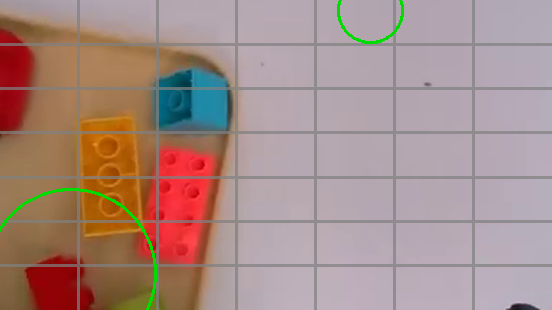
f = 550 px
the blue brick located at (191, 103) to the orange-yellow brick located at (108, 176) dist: 6.1 centimeters
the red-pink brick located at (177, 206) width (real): 3.4 centimeters
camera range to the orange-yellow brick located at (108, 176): 30.1 centimeters
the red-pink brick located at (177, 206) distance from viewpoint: 30.9 centimeters
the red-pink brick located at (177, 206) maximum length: 6.5 centimeters
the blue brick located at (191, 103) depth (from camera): 30.5 centimeters
